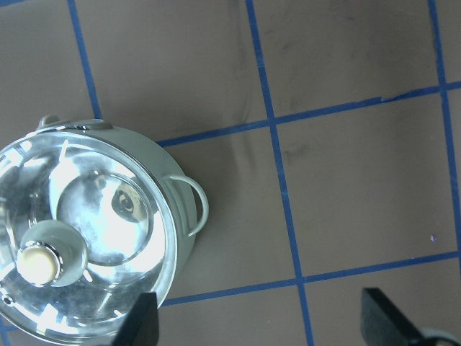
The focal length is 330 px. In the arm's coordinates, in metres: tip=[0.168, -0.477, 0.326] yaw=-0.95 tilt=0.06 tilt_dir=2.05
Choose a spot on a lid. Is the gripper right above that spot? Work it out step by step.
Lid: pixel (88, 232)
Spot straight below the gripper: (253, 193)
Error right in the picture ≈ -0.214 m
Error up in the picture ≈ -0.038 m
Picture right, in the arm's axes = (cos(yaw), sin(yaw)) = (cos(-0.95), sin(-0.95)) = (0.582, -0.813)
Picture up, in the arm's axes = (-sin(yaw), cos(yaw)) = (0.813, 0.582)
Move = error right * picture right + error up * picture up = -0.214 * (0.582, -0.813) + (-0.038) * (0.813, 0.582) = (-0.155, 0.152) m
New position = tip + move = (0.168, -0.477) + (-0.155, 0.152) = (0.013, -0.325) m
Length of the move = sqrt((-0.155)^2 + 0.152^2) = 0.217 m
Lined up (within 0.02 m)? 0.217 >= 0.02, so no
